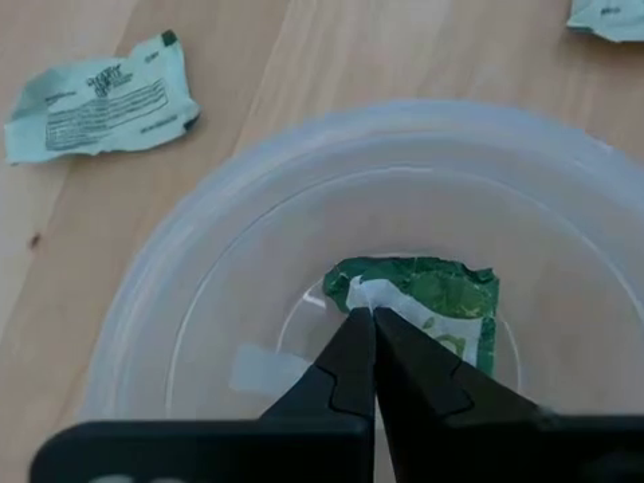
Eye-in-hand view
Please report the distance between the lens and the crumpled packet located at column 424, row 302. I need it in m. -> 0.112 metres
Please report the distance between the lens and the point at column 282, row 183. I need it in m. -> 0.122 metres
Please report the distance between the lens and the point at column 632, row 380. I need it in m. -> 0.110 metres
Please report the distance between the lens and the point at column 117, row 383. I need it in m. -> 0.122 metres
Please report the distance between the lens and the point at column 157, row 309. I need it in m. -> 0.123 metres
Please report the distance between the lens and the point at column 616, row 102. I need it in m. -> 0.119 metres
